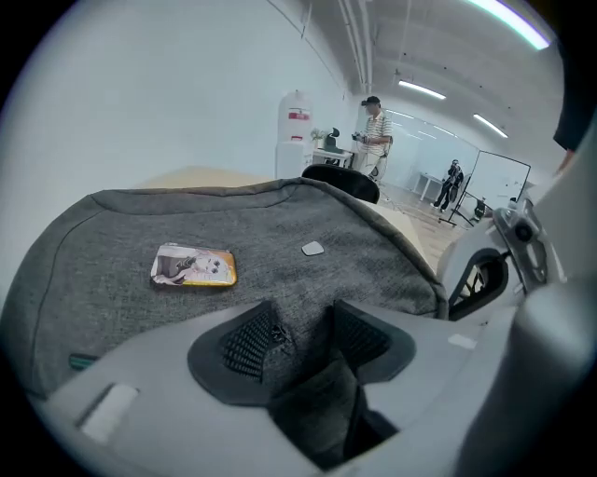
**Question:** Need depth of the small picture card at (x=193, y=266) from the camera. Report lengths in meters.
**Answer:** 0.100

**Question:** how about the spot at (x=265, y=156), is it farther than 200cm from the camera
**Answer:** nope

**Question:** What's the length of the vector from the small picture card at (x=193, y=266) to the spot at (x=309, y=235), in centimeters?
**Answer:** 10.9

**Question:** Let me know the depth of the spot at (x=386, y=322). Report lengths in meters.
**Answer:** 0.055

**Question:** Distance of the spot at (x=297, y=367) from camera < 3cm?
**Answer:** nope

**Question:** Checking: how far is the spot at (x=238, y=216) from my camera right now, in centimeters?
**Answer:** 14.7

